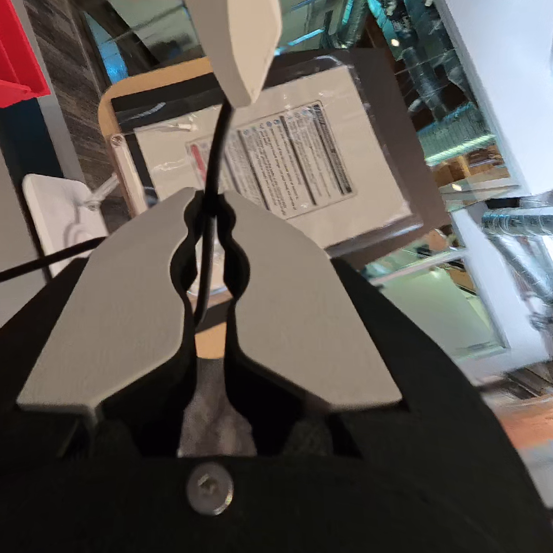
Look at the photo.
> At what distance from the camera does pixel (20,368) appear (inches)? Reply in plain English.
About 2.6 inches.
> Say the depth of pixel (136,219). (Unit: inches) Reply in plain English.
About 4.1 inches.
> camera to pixel (497,300) distance pls
(Unit: inches) Reply in plain English.
Its depth is about 160.5 inches.
> 2 inches — is pixel (131,232) closer than that to the camera? Write 1 for yes and 0 for no.
0
> What's the distance to pixel (78,373) from the camera position (inches)? Reply in plain English.
The camera is 2.7 inches from pixel (78,373).
